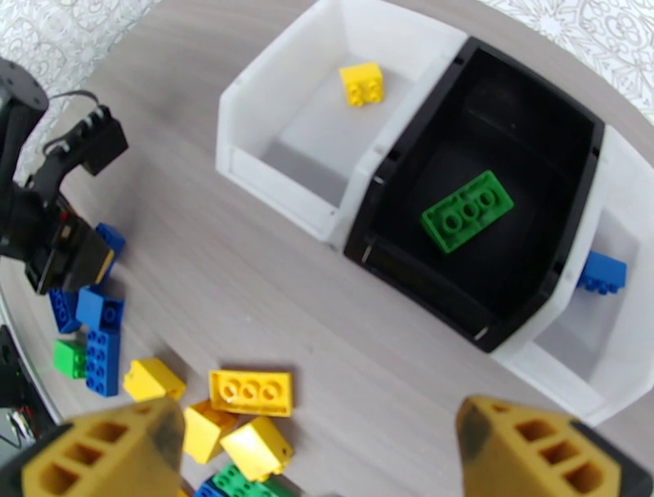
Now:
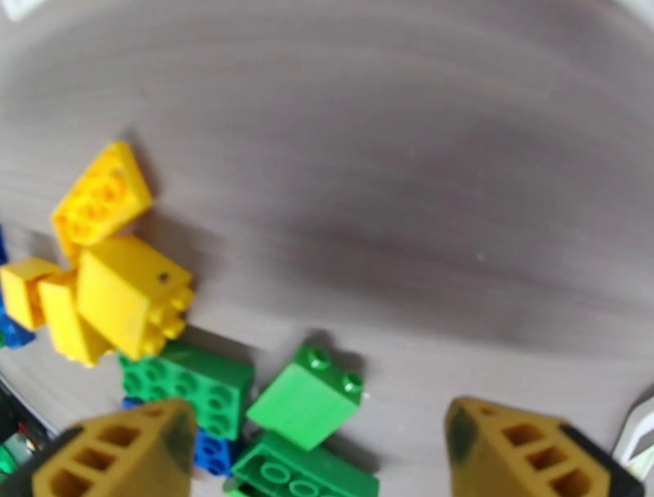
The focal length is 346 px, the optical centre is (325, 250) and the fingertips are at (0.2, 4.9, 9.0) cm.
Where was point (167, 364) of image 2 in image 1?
[260, 485]
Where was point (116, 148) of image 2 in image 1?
[285, 376]
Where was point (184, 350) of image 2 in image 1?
[270, 481]
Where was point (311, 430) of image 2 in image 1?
out of view
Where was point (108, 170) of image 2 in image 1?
[271, 379]
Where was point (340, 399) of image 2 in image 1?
out of view
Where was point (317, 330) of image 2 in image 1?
out of view
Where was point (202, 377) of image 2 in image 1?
[275, 496]
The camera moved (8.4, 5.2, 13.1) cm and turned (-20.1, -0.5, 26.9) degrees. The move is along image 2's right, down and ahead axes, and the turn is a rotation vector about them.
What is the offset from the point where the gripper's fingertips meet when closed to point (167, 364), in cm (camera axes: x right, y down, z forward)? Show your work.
Match in image 1: (260, 485)
Lens distortion: too large to triangulate
Estimated depth ≈ 12.6 cm
Right of the camera ≈ -6.6 cm
Down from the camera ≈ 4.7 cm
Offset = (right, down, depth) − fingertips = (-6.6, 4.7, 12.6) − (0.2, 4.9, 9.0) = (-6.8, -0.2, 3.6) cm
Between the fingers? no
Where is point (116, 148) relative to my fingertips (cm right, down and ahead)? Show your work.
Match in image 1: (285, 376)
Lens distortion: too large to triangulate
Estimated depth ≈ 11.7 cm
Right of the camera ≈ -8.7 cm
Down from the camera ≈ -4.2 cm
Offset = (right, down, depth) − fingertips = (-8.7, -4.2, 11.7) − (0.2, 4.9, 9.0) = (-8.9, -9.1, 2.7) cm
Between the fingers? no
